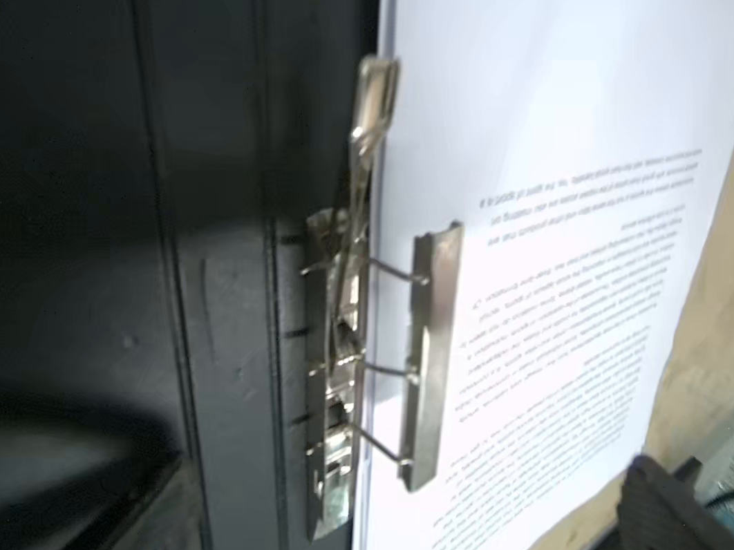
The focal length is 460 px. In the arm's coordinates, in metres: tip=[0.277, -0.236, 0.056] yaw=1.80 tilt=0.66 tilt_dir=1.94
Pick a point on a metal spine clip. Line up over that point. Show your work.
Metal spine clip: at (345, 363)
Going straight down, the gripper lands at: (323, 375)
Gap right in the image ≈ 0.006 m
Gap up in the image ≈ 0.001 m
Image right, in the arm's axes = (cos(yaw), sin(yaw)) = (cos(1.80), sin(1.80)) = (-0.227, 0.974)
Image up, in the arm's axes = (-sin(yaw), cos(yaw)) = (-0.974, -0.227)
Move = gap right · image right + gap up · image up = 0.006 · (-0.227, 0.974) + 0.001 · (-0.974, -0.227) = (-0.002, 0.006) m
Goal = tip + move = (0.277, -0.236) + (-0.002, 0.006) = (0.275, -0.230) m
Distance to move = √((-0.002)² + 0.006²) = 0.006 m
Lined up before moving (within 0.02 m)? 0.006 < 0.02, so yes
